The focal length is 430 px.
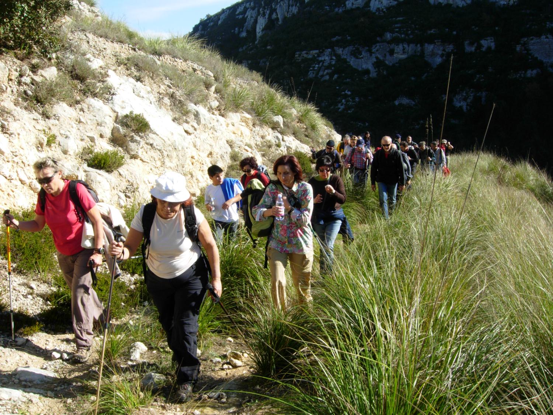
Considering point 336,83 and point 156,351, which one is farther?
point 336,83

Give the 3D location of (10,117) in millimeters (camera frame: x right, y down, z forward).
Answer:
(-4636, -1570, 7566)

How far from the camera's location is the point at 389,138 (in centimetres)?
884

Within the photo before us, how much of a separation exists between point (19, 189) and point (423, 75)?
56529 millimetres

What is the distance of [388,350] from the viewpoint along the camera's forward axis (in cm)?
255

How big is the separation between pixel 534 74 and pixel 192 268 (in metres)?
57.2

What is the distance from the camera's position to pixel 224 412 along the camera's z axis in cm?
343

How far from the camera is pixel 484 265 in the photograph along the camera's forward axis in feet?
15.0

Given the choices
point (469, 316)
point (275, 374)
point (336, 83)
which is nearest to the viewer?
point (469, 316)

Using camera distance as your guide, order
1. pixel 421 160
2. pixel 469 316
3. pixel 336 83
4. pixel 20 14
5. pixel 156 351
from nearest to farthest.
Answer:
pixel 469 316 → pixel 156 351 → pixel 20 14 → pixel 421 160 → pixel 336 83

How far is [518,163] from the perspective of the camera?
16219 mm

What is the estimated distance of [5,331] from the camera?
4773mm

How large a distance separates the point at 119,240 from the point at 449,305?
8.54 ft

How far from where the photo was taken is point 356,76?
57406 mm

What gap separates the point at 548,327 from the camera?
284 centimetres

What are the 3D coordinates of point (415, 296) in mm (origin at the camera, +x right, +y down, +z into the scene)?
(954, 607, 2973)

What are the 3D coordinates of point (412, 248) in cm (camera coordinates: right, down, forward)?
(147, 44, 468)

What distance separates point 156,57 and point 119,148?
5033 millimetres

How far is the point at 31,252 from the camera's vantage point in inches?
225

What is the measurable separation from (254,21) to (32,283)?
77.9m

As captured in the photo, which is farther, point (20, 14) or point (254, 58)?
point (254, 58)

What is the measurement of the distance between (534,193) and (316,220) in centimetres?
869
